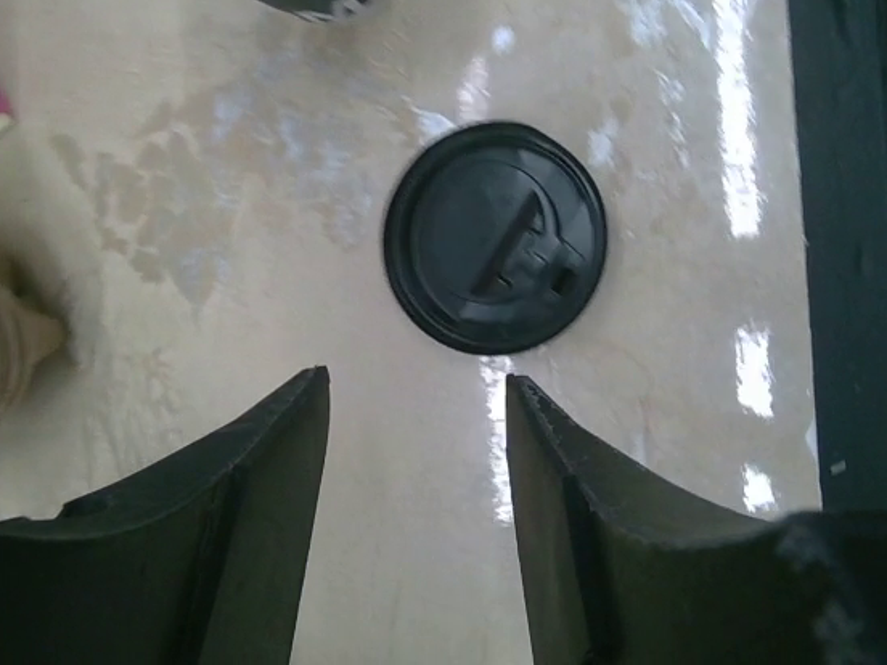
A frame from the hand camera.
Does a 8 inches opening suffice to grasp the round black plastic lid across its width? Write 1 for yes and 0 for no.
Answer:
1
Say the depth of the round black plastic lid. Answer in inches. Number only.
Answer:
10.3
